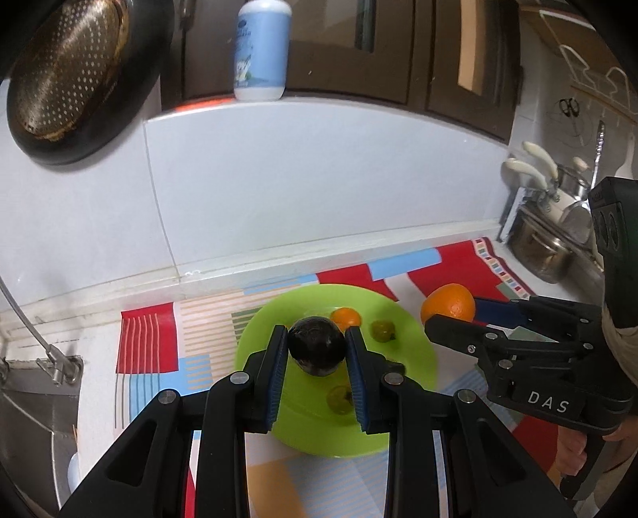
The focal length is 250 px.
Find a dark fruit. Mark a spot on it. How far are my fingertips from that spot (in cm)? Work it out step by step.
Where the fingertips would meet: pixel (315, 334), depth ~ 13.1 cm
Dark fruit: pixel (316, 346), depth ~ 10.3 cm
Forward = object depth - fingertip depth = 10.3 - 13.1 = -2.8 cm
Right of the fingertips ~ 0.0 cm
Down from the fingertips ~ -0.2 cm
Straight-line distance = sqrt(forward**2 + right**2 + down**2) = sqrt((-2.8)**2 + 0.0**2 + (-0.2)**2) = 2.8 cm
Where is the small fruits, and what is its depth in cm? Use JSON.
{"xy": [347, 317], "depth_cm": 27.4}
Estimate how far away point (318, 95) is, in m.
0.265
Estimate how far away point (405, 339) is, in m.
0.271
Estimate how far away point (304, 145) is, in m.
0.250
